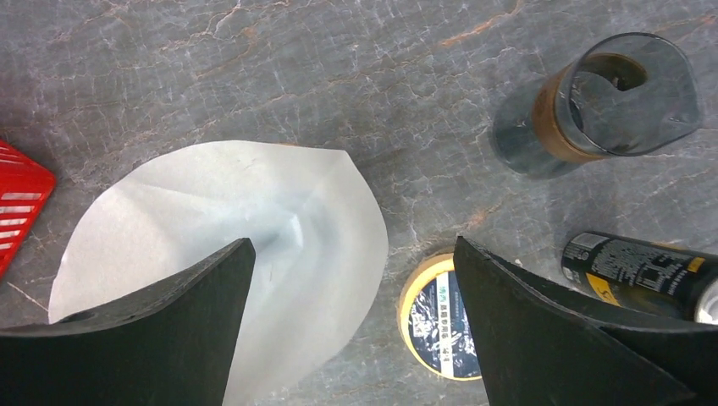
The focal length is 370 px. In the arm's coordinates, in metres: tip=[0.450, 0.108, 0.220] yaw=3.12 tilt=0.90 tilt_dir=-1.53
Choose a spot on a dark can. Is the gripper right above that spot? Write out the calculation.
Dark can: pixel (654, 278)
Going straight down, the gripper lands at: (370, 225)
Gap right in the image ~ 0.184 m
Gap up in the image ~ -0.030 m
Image right, in the arm's axes = (cos(yaw), sin(yaw)) = (cos(3.12), sin(3.12)) = (-1.000, 0.022)
Image up, in the arm's axes = (-sin(yaw), cos(yaw)) = (-0.022, -1.000)
Move = gap right * image right + gap up * image up = 0.184 * (-1.000, 0.022) + (-0.030) * (-0.022, -1.000) = (-0.183, 0.034) m
Target = tip + move = (0.450, 0.108) + (-0.183, 0.034) = (0.267, 0.142) m
Distance to move = sqrt((-0.183)**2 + 0.034**2) = 0.186 m
Lined up (within 0.02 m)? 0.186 >= 0.02, so no
